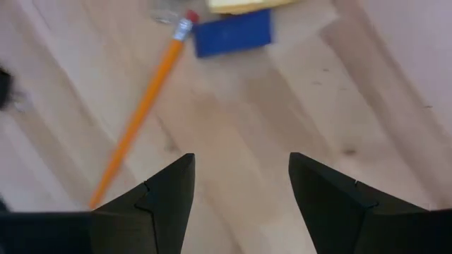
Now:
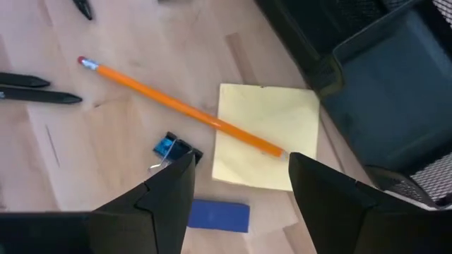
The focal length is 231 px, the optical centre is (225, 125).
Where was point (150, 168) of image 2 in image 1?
[147, 3]
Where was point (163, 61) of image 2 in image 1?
out of view
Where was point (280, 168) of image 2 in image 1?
out of view
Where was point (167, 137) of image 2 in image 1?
out of view
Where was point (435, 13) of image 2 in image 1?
out of view
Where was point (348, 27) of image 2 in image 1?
out of view
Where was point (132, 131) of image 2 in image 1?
out of view
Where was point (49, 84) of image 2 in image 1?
out of view
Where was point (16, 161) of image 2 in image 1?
[19, 40]
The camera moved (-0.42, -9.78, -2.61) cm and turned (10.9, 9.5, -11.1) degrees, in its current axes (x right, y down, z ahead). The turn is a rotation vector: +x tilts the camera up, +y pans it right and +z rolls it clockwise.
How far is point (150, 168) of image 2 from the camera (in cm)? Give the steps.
In image 1: (147, 3)
Lens distortion: small
Without the rotation = (147, 3) rotated by (-10.9, -9.5, 11.1) degrees = (131, 33)
Parallax in y = 33 - 168 = -135 px
Pixels from centre = 33 - 125 = -92 px
Depth = (focal length * move down - pixels from centre * move ahead) / parallax = (231 * (-9.78) - (-92) * (-2.61)) / (-135) = (-2259.18 - 240.12) / (-135) = -2499.3 / (-135) = 18.5 cm
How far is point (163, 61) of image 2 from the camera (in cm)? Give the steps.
In image 1: out of view, so can't triangulate
Estimated depth ≈ 18.6 cm
